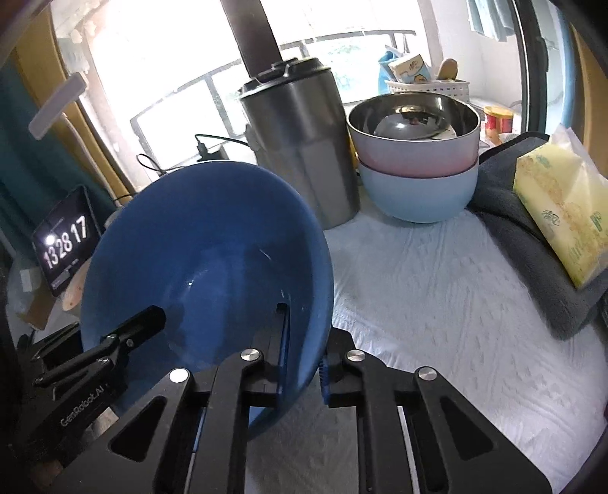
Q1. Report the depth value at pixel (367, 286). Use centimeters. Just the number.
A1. 17.8

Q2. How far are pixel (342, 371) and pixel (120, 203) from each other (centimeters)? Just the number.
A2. 47.5

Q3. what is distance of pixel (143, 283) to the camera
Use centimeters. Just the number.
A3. 15.7

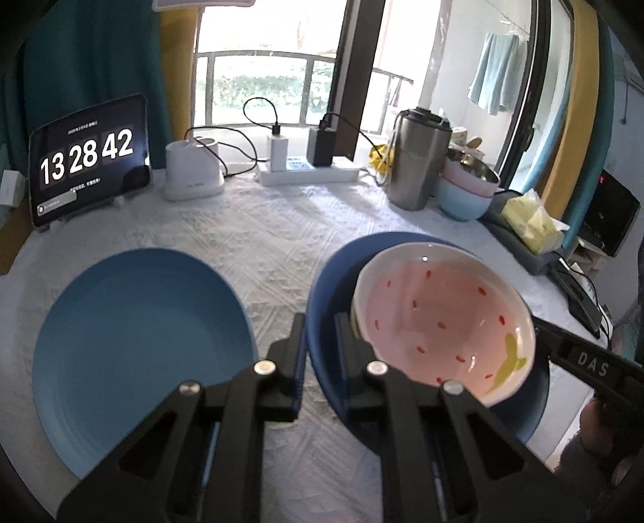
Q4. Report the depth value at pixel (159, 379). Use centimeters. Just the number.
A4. 13.3

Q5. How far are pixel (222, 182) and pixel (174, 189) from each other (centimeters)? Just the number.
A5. 8.0

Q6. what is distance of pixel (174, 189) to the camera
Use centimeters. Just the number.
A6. 32.5

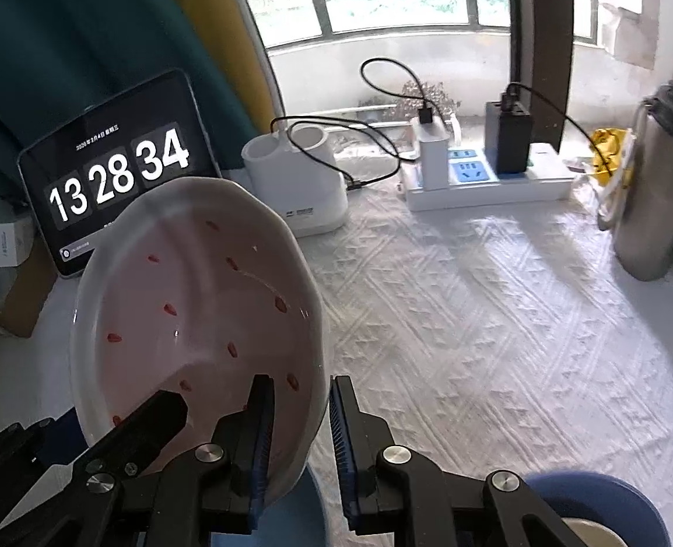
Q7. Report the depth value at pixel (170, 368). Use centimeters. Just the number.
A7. 15.0

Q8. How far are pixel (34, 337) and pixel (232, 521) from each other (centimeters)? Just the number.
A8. 44.1

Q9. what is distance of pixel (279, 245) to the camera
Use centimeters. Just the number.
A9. 11.8

